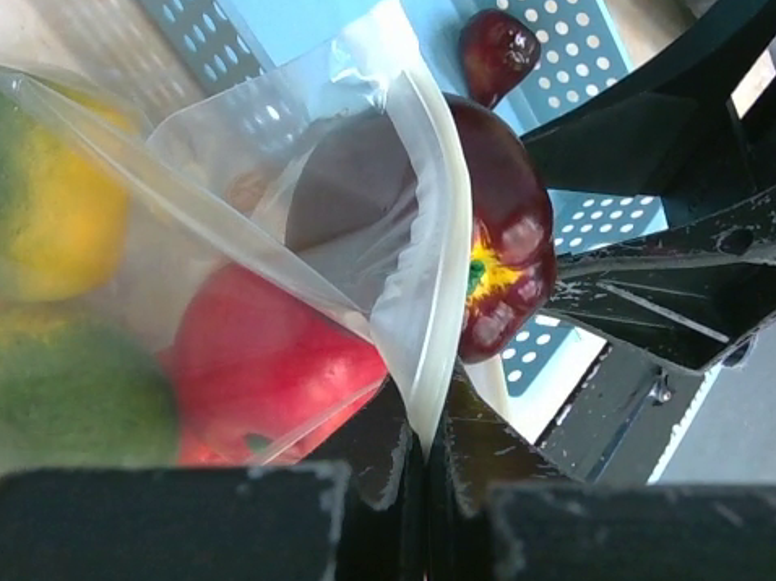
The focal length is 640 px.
(1) Compute the depth of the red fruit at column 500, row 51 in camera coordinates. Use centimetres.
Solution: 37.9 cm.
(2) How wide does the red fruit at column 500, row 51 measure? Use centimetres.
Solution: 4.6 cm.
